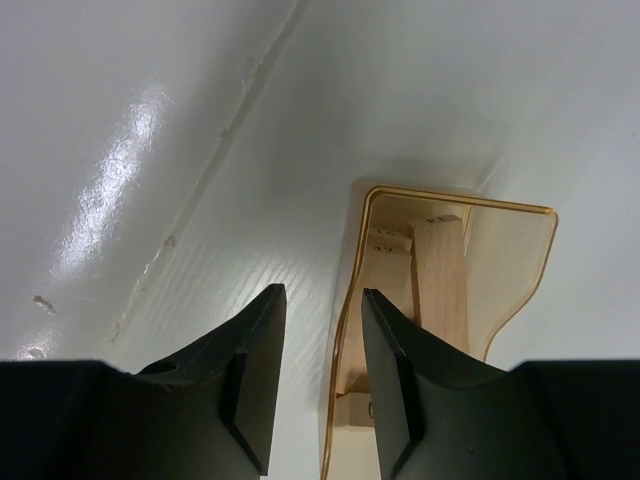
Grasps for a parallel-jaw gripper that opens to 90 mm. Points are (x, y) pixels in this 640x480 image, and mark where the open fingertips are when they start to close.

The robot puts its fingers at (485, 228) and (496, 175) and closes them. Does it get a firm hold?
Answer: Yes

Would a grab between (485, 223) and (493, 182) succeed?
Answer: Yes

